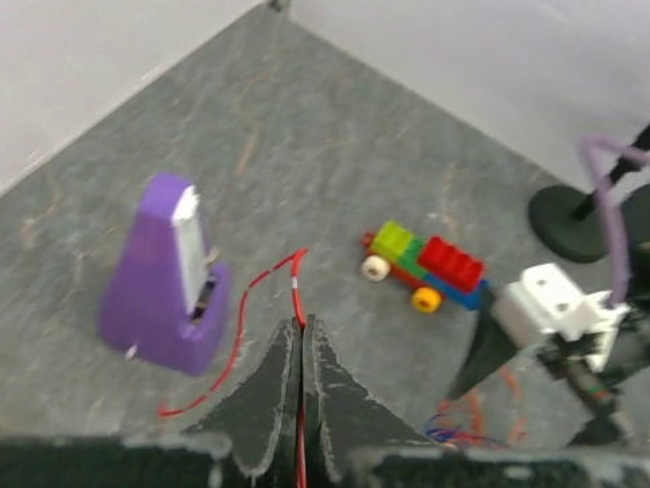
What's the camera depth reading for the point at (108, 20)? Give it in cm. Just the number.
60.4
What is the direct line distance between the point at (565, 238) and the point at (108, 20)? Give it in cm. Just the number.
58.3
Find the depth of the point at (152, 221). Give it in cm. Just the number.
39.7
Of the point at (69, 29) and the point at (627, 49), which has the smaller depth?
point at (69, 29)
